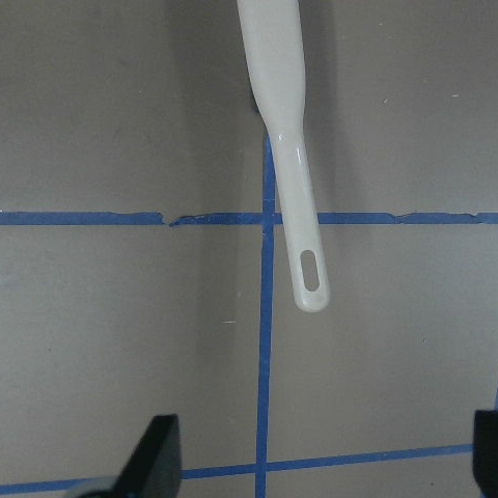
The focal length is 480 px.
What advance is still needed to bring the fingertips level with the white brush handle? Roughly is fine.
6 inches

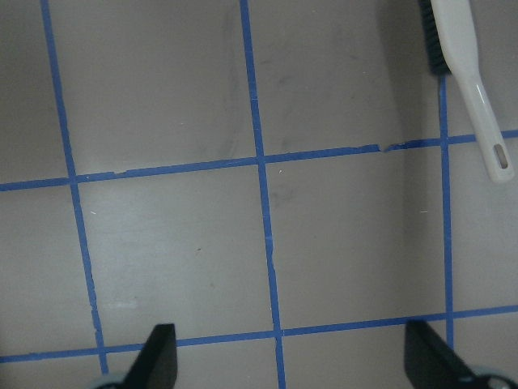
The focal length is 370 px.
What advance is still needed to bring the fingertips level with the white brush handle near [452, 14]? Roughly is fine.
11 inches

